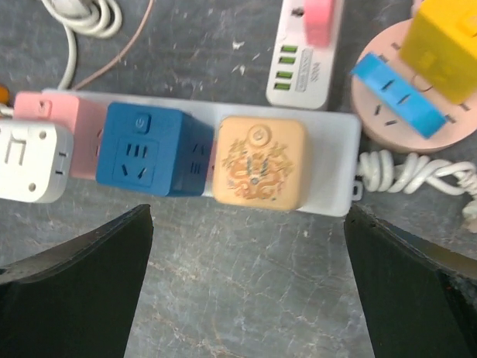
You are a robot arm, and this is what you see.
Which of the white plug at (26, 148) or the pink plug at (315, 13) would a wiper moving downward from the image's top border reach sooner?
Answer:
the pink plug
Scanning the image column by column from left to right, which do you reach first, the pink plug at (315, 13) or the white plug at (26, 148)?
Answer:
the white plug
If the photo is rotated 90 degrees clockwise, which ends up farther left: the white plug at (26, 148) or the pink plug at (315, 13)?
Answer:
the white plug
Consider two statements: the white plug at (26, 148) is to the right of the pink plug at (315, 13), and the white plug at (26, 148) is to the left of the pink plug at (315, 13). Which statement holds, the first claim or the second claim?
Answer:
the second claim
